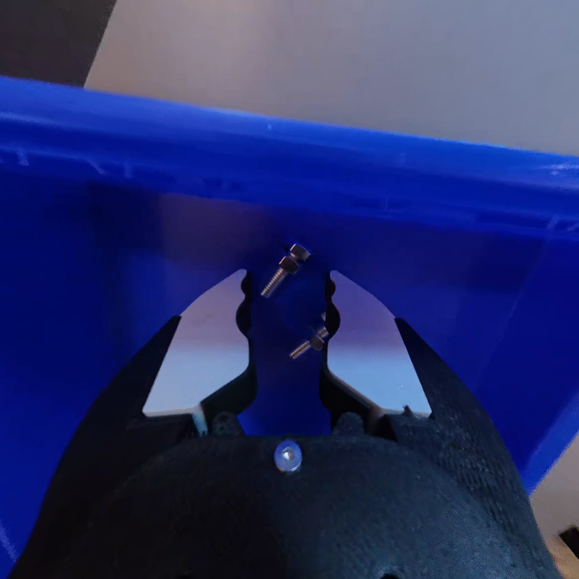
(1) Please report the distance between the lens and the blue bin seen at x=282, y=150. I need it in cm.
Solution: about 4.3 cm
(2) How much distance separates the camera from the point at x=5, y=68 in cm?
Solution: about 10.8 cm
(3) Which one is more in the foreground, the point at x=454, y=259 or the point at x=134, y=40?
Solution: the point at x=134, y=40
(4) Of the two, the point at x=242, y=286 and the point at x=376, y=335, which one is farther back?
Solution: the point at x=242, y=286
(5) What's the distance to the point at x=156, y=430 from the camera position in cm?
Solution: about 5.8 cm
